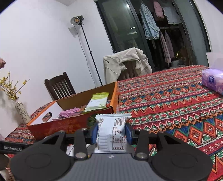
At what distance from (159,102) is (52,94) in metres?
1.013

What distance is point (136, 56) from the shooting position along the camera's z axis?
1058mm

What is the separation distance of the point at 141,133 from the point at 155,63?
3.262 meters

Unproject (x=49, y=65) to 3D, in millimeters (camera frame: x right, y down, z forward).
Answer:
(-720, -414, 997)

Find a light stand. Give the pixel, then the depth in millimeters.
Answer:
[78, 20], 1369 millimeters

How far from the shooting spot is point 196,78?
0.343m

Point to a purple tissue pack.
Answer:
[213,80]

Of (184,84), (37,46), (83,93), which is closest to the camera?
(184,84)

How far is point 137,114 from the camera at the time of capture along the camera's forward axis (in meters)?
0.274

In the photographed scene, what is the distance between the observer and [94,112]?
0.212 meters

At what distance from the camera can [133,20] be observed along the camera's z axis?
60.97 inches

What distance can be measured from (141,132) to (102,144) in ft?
0.150

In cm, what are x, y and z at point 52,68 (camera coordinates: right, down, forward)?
(-70.0, -37.9, 103.0)

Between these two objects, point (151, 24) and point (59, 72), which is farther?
point (151, 24)

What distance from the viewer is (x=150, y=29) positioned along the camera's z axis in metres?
1.876

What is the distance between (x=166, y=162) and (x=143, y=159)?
0.014 m

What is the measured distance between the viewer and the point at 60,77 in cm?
113.6

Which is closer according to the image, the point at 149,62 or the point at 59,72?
the point at 59,72

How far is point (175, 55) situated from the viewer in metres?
2.750

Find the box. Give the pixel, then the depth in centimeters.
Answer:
(69, 125), 23.3 centimeters

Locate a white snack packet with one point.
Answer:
(111, 131)
